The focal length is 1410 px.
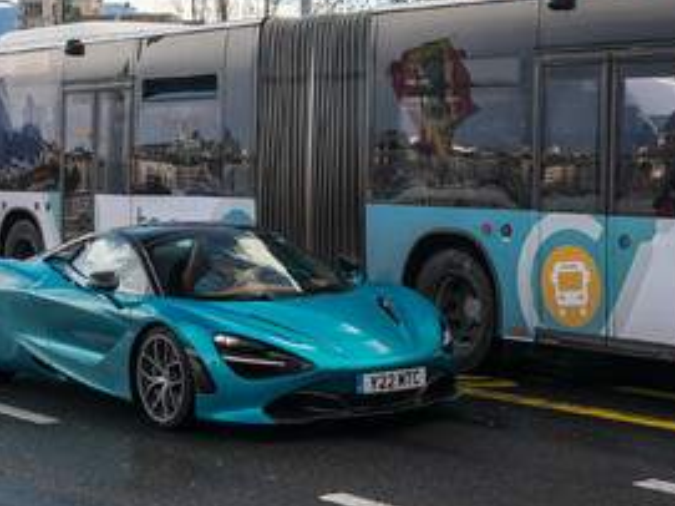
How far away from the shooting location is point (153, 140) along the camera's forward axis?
14.9 metres

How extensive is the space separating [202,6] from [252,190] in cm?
3858

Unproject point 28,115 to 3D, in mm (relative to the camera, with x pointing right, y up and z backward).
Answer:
(-3714, 1647, -16733)

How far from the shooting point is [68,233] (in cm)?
1598

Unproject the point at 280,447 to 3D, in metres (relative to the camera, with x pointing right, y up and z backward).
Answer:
(-0.35, -1.18, -8.56)

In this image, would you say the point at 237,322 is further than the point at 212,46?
No

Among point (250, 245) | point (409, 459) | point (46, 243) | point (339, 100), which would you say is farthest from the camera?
point (46, 243)

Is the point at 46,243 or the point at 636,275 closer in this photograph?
the point at 636,275

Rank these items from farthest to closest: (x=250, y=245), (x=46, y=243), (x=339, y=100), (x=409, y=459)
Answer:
1. (x=46, y=243)
2. (x=339, y=100)
3. (x=250, y=245)
4. (x=409, y=459)

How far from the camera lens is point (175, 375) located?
29.3ft

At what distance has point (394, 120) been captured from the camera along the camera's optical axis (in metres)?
12.4

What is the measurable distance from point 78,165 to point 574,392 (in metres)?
7.19

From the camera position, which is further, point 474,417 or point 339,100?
point 339,100

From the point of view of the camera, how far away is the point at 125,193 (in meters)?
15.2

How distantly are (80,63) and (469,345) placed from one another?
6.57 metres

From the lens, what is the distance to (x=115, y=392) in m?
9.43

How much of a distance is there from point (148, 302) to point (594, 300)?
3.47 m

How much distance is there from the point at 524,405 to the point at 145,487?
361 centimetres

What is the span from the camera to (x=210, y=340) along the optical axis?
344 inches

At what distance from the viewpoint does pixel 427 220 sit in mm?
12041

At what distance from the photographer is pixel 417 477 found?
25.5 ft

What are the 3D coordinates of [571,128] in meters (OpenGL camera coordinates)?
(1.79, 0.96, -10.87)

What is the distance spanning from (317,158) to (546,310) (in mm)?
3118
